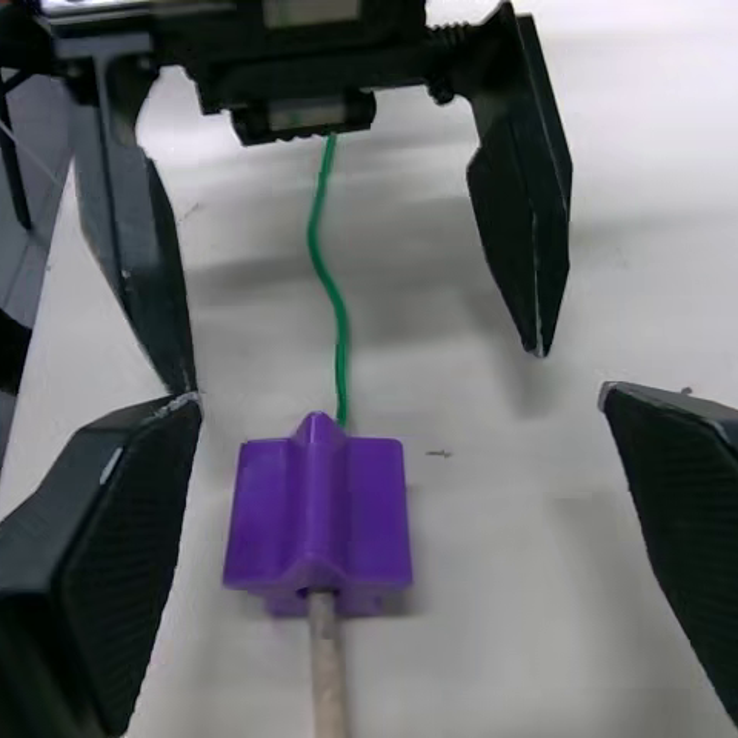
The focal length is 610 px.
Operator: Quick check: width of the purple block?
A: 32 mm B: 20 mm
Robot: A
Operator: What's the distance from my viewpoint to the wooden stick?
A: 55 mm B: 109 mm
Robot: B
